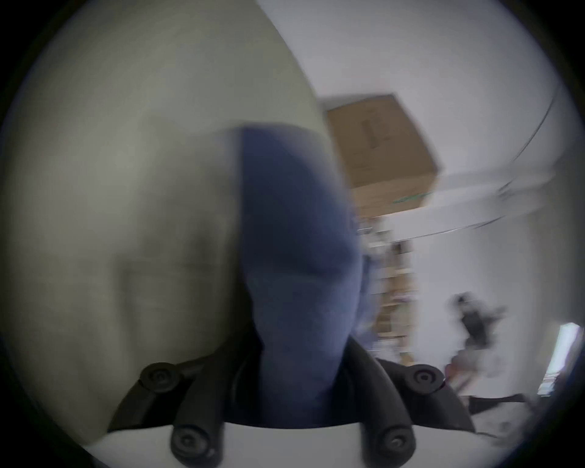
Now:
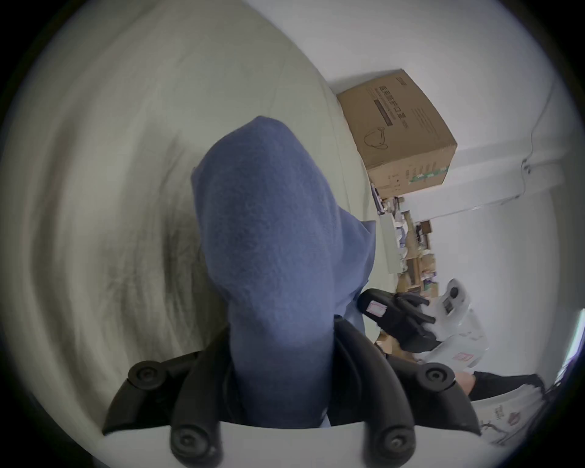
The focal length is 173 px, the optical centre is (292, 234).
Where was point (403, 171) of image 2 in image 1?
[385, 193]
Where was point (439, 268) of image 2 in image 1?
[413, 286]
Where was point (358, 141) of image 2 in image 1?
[343, 161]
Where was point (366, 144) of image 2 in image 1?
[350, 165]
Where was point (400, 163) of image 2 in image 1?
[383, 185]
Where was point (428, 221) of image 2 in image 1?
[402, 241]
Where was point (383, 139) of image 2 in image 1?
[368, 160]
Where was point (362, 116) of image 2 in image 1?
[348, 136]
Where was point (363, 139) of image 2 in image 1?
[348, 159]
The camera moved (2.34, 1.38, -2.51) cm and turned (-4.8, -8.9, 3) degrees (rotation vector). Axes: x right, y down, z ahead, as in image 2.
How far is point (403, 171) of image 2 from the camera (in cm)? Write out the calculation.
Same point in image 1: (385, 193)
Lens distortion: too large to triangulate
Depth by eye ~ 73.1 cm
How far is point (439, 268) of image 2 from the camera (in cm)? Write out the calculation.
Same point in image 1: (413, 286)
Lens distortion: too large to triangulate
Depth by eye ~ 224.9 cm
